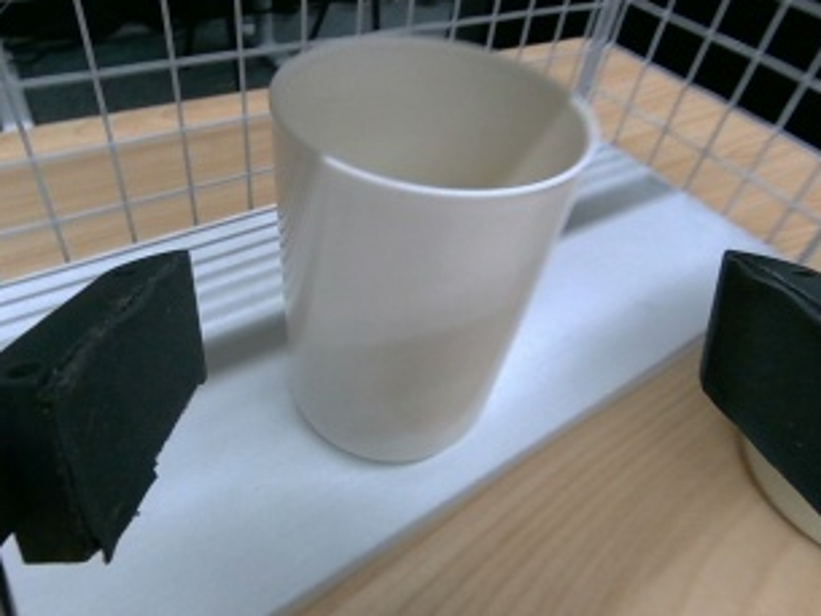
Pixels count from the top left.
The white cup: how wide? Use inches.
2.5
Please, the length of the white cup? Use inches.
4.4
